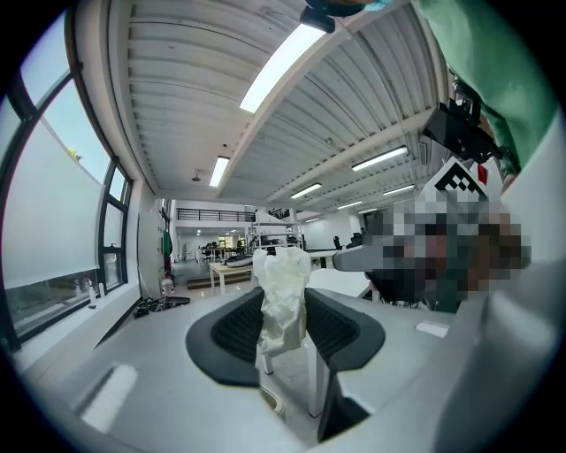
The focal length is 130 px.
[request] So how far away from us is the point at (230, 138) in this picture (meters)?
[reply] I'd say 1.963 m.
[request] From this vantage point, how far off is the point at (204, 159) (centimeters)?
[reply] Its depth is about 238.4 cm.
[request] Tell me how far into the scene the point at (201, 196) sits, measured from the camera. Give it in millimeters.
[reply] The depth is 3733 mm.
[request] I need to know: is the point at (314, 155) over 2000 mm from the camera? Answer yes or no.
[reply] yes
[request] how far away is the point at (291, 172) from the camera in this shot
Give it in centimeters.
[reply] Somewhere near 341.4 cm.
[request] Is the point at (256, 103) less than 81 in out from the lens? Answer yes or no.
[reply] yes
